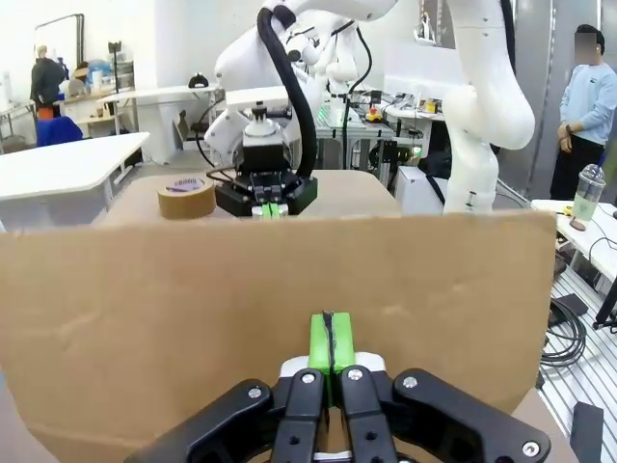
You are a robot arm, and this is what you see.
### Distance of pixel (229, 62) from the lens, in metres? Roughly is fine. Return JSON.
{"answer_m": 0.43}

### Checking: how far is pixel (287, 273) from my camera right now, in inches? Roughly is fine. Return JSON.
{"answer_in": 6}

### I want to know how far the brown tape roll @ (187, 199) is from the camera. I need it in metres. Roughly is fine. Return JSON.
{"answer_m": 0.56}

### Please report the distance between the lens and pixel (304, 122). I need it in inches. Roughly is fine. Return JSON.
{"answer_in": 16}

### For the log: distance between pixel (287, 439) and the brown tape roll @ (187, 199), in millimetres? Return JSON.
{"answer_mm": 538}

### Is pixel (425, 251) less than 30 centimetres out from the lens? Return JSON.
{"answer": true}

